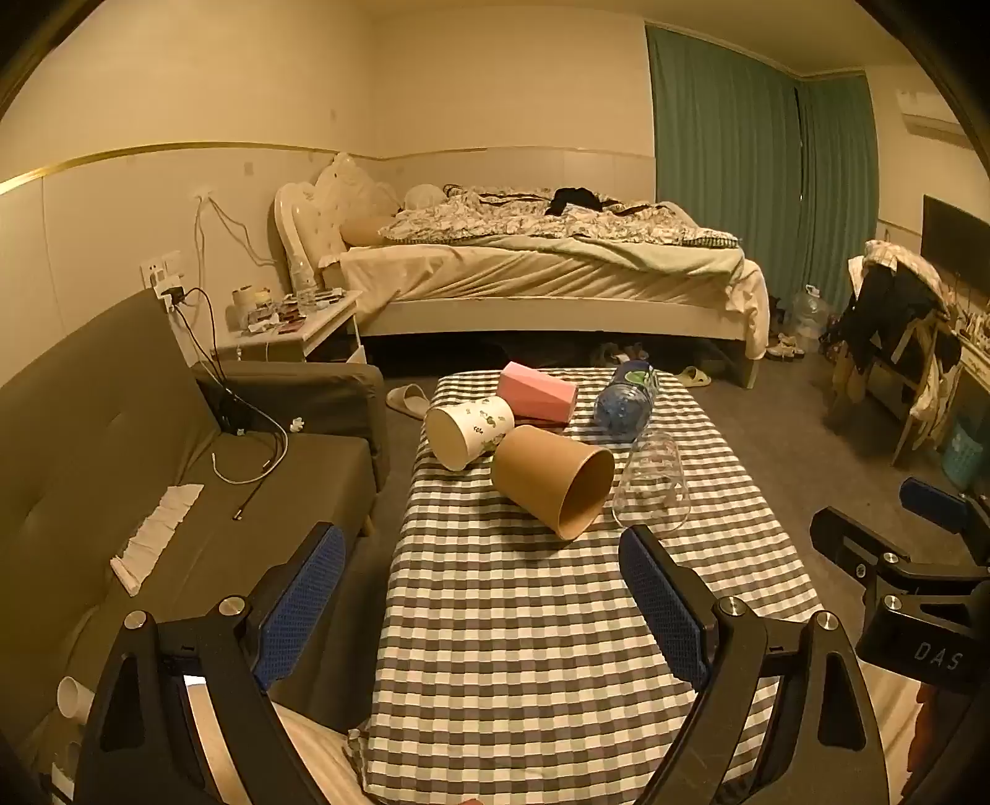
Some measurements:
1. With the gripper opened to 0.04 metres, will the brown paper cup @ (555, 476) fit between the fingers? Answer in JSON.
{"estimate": false}
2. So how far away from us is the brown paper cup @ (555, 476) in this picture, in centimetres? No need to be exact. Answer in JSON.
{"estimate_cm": 31}
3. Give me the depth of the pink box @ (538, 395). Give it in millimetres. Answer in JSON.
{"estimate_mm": 470}
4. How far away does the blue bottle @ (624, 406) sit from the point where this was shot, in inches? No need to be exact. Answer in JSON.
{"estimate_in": 17}
